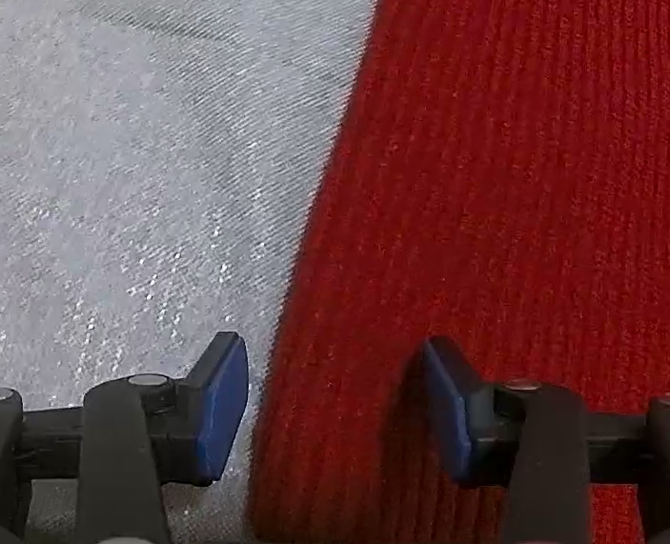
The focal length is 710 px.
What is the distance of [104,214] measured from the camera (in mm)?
172

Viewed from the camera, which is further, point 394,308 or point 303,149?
point 303,149

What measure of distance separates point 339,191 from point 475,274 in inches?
1.55

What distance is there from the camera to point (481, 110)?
7.35 inches

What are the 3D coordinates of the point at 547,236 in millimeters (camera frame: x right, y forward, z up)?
(54, 177, 8)

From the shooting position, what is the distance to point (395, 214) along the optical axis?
0.563ft

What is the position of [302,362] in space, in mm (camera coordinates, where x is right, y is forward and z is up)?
(-7, 157, -20)

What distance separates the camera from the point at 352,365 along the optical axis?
0.16 metres

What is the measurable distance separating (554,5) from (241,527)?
178mm

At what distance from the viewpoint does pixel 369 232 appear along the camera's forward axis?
17.0cm

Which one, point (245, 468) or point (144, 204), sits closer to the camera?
point (245, 468)

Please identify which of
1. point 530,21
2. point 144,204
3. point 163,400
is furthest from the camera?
point 530,21

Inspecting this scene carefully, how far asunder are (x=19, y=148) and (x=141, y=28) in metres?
0.05

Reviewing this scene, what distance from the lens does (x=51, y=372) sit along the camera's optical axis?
0.526 ft

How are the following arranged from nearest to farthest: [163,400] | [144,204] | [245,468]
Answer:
1. [163,400]
2. [245,468]
3. [144,204]

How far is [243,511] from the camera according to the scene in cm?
15.0

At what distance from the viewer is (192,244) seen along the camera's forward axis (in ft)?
0.58

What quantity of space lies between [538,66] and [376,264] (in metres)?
0.08

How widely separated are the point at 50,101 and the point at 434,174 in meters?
0.10

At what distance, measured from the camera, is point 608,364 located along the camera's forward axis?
170mm

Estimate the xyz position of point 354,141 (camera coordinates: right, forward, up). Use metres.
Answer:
(0.005, 0.183, 0.034)

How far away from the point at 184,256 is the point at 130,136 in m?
0.04
